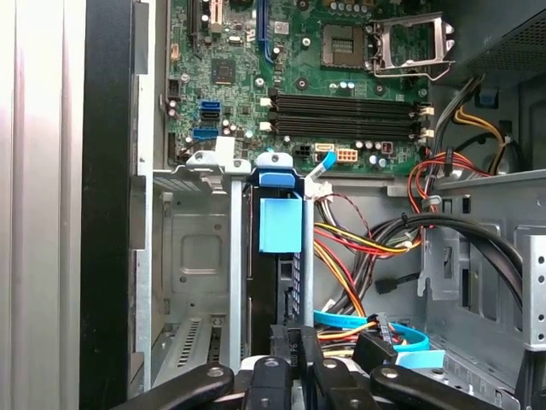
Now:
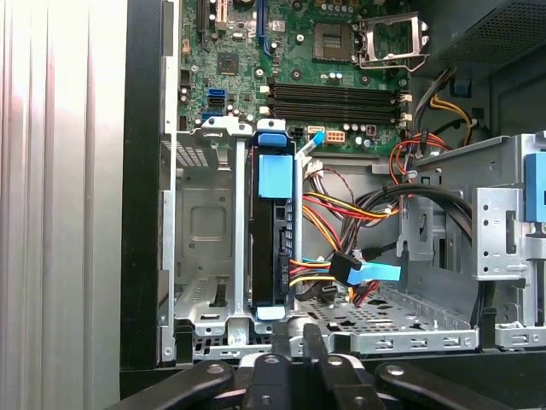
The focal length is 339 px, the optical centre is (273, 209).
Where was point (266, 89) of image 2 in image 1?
[267, 102]
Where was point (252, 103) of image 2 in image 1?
[251, 117]
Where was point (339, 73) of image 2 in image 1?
[350, 81]
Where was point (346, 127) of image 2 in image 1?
[359, 145]
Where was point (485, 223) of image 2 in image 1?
[541, 279]
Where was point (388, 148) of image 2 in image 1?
[406, 167]
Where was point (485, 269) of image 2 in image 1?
[541, 336]
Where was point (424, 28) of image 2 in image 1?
[449, 31]
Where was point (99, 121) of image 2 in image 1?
[76, 138]
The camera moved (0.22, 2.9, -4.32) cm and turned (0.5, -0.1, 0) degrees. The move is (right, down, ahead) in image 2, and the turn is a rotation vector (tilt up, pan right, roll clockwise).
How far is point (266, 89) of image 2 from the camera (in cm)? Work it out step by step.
Same point in image 1: (267, 102)
Lens distortion: small
Corrected for the turn = (267, 102) rotated by (-0.5, 0.1, 0) degrees = (268, 105)
Parallax in y = 105 - 89 = 16 px
Pixels from centre = 105 - 209 = -104 px
Depth = (focal length * move down - pixels from centre * move ahead) / parallax = (339 * 2.9 - (-104) * (-4.32)) / 16 = (983.1 - 449.28) / 16 = 533.82 / 16 = 33.4 cm
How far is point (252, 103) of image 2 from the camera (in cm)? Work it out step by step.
Same point in image 1: (251, 117)
Lens distortion: small
Corrected for the turn = (251, 117) rotated by (-0.5, 0.1, 0) degrees = (252, 120)
Parallax in y = 120 - 103 = 17 px
Pixels from centre = 120 - 209 = -89 px
Depth = (focal length * move down - pixels from centre * move ahead) / parallax = (339 * 2.9 - (-89) * (-4.32)) / 17 = (983.1 - 384.48) / 17 = 598.62 / 17 = 35.2 cm
